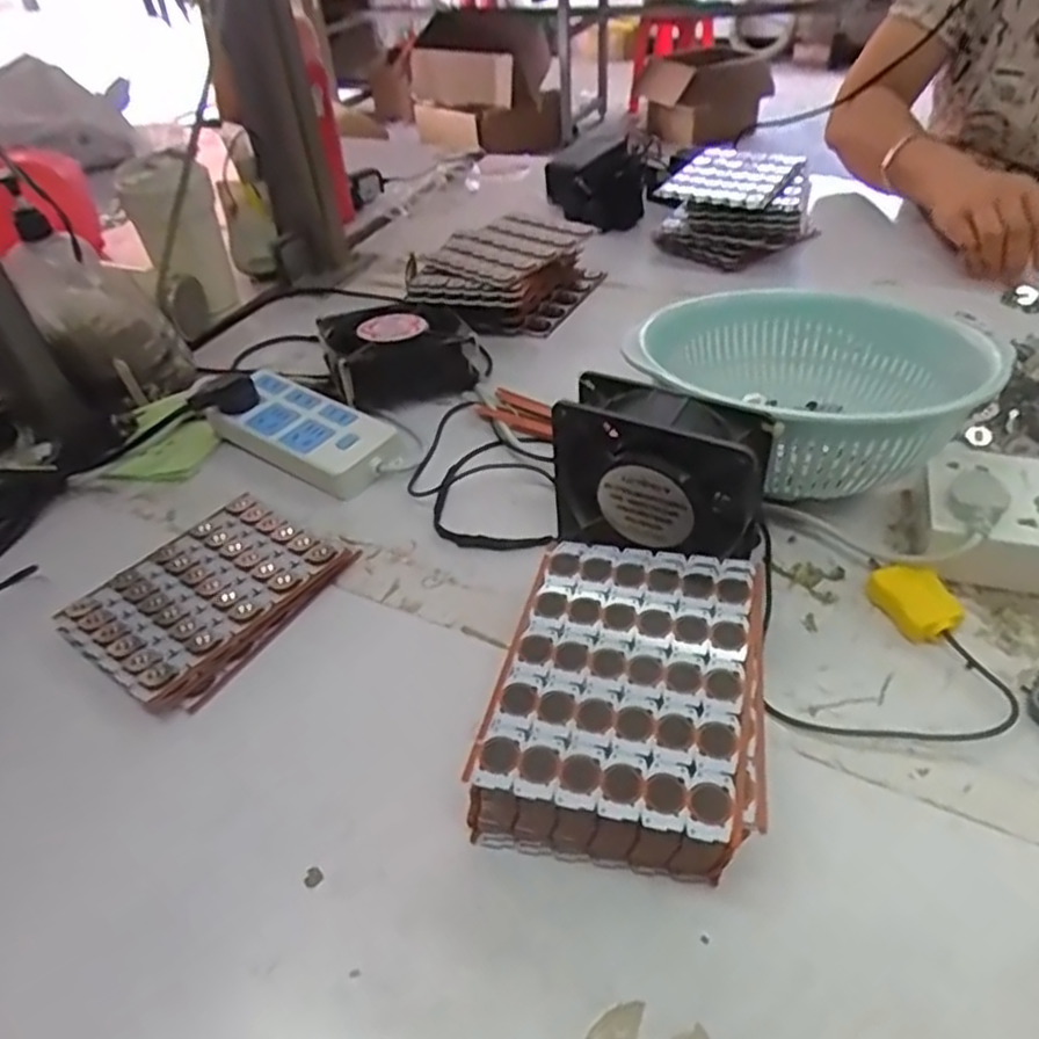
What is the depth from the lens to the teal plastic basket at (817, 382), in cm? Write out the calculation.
Edges: (622, 346), (1008, 380)
Actual size across the view ≈ 26.9 cm
Size in pixels = √((1008 − 622)² + (380 − 346)²) = 387 px
Focal length ≈ 740 px
Distance = focal length × actual size ÷ size in pixels = 740 × 26.9 ÷ 387 = 51.4 cm
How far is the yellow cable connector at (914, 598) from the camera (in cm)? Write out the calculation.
Edges: (884, 566), (947, 632)
Actual size across the view ≈ 5.4 cm
Size in pixels = √((947 − 884)² + (632 − 566)²) = 91 px
Distance = focal length × actual size ÷ size in pixels = 740 × 5.4 ÷ 91 = 43.9 cm
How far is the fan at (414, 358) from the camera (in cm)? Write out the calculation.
Edges: (328, 369), (475, 336)
Actual size across the view ≈ 13.7 cm
Size in pixels = √((475 − 328)² + (369 − 336)²) = 151 px
Distance = focal length × actual size ÷ size in pixels = 740 × 13.7 ÷ 151 = 67.1 cm
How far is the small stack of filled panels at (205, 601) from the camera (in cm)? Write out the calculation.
Edges: (112, 679), (281, 517)
Actual size across the view ≈ 15.3 cm
Size in pixels = √((281 − 112)² + (679 − 517)²) = 234 px
Distance = focal length × actual size ÷ size in pixels = 740 × 15.3 ÷ 234 = 48.4 cm
